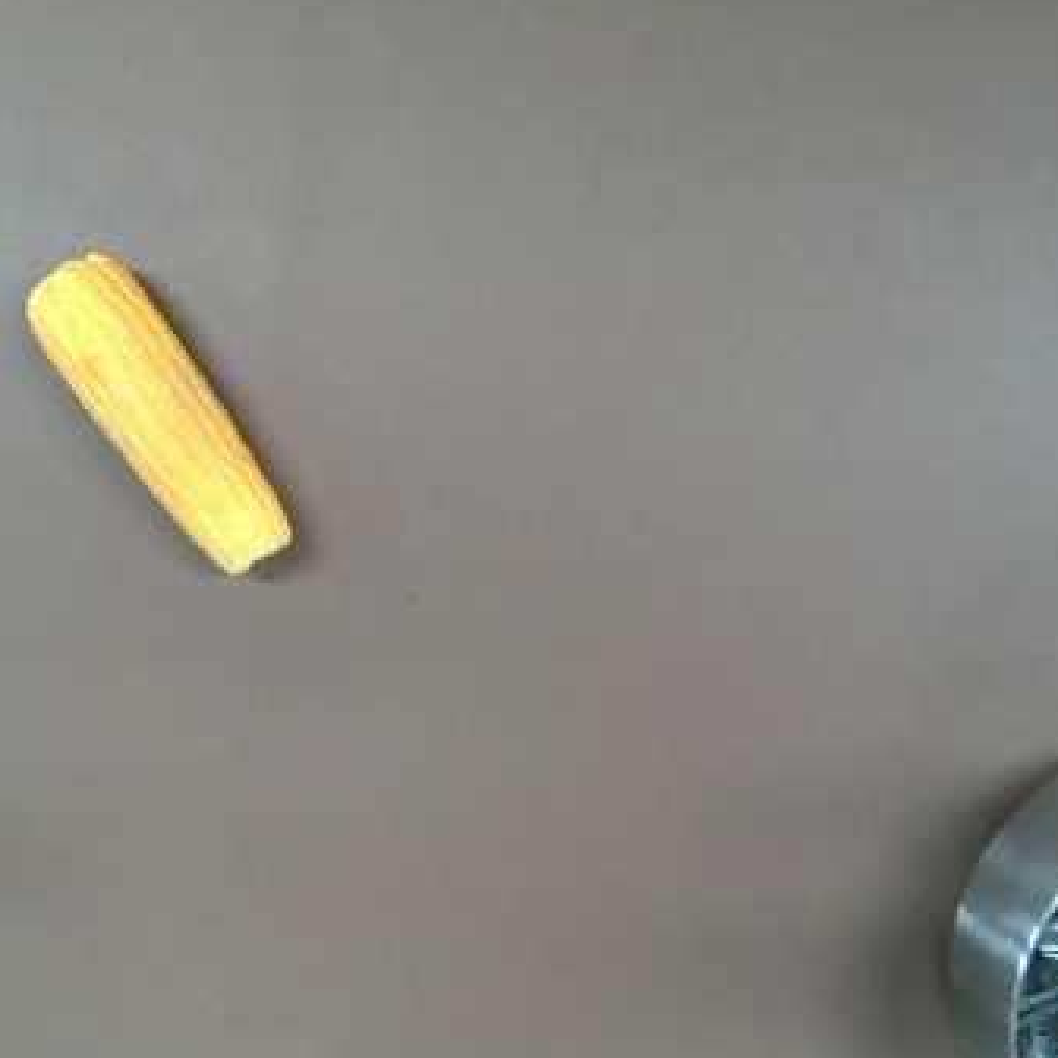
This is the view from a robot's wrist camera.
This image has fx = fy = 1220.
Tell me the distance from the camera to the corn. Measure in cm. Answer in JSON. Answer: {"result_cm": 53.0}
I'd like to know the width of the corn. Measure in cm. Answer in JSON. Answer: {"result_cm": 4.7}
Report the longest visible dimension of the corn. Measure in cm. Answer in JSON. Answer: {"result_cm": 15.2}
